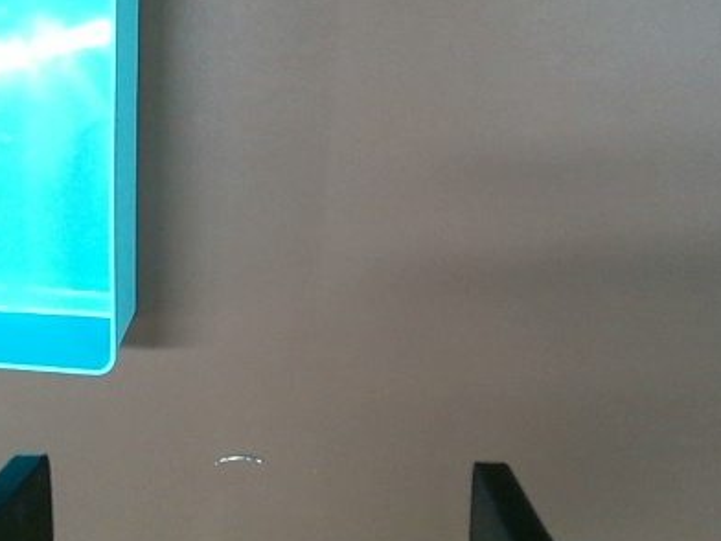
Operator: The surface at x=493, y=41 — depth (inches)? Tell me briefly.
Robot: 22.8 in or so.
Operator: distance camera the surface at x=537, y=195
Measure in inches. Tell me briefly.
Robot: Around 24.2 in.
Operator: Tell me the distance from the viewpoint to the surface at x=326, y=81. Measure in inches. Tell me briefly.
Robot: It's 22.8 in away.
Operator: Let me check the distance from the surface at x=493, y=41 to the surface at x=537, y=195. Measure in inches. Tell me briefly.
Robot: I'd say 5.3 in.
